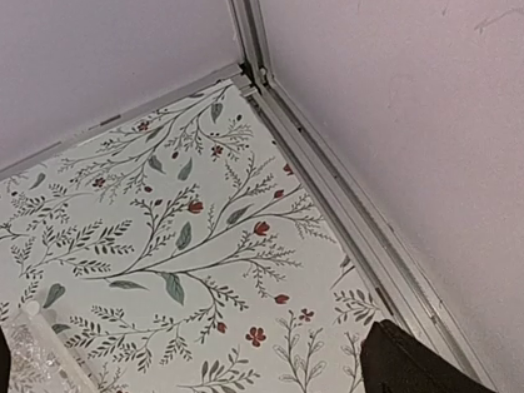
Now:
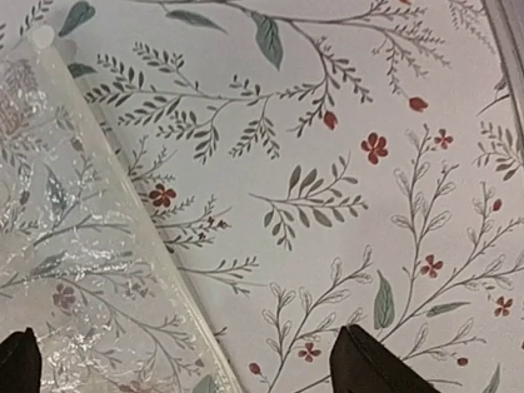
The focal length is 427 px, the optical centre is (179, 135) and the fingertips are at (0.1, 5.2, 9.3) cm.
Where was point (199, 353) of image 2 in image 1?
out of view
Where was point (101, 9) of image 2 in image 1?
[69, 287]
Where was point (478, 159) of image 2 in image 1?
[337, 319]
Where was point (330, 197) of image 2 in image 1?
[231, 375]
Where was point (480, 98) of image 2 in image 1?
[330, 277]
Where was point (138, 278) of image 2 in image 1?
out of view
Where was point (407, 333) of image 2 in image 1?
out of view
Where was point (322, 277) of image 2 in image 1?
out of view
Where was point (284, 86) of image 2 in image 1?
[188, 314]
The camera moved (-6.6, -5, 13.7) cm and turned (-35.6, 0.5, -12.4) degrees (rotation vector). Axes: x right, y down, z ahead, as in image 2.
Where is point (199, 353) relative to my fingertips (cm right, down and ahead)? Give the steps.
Match in image 1: out of view, so can't triangulate
Depth ≈ 22.8 cm
Right of the camera ≈ 1.2 cm
Down from the camera ≈ 12.8 cm
Offset = (right, down, depth) − fingertips = (1.2, 12.8, 22.8) − (0.1, 5.2, 9.3) = (1.1, 7.6, 13.5) cm
Would the fingertips close on that exact spot? no
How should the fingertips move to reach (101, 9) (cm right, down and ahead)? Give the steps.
Match in image 1: (69, 287)
Lens distortion: too large to triangulate
Depth ≈ 27.6 cm
Right of the camera ≈ -5.2 cm
Down from the camera ≈ -8.5 cm
Offset = (right, down, depth) − fingertips = (-5.2, -8.5, 27.6) − (0.1, 5.2, 9.3) = (-5.3, -13.7, 18.3) cm
Would the fingertips close on that exact spot? no
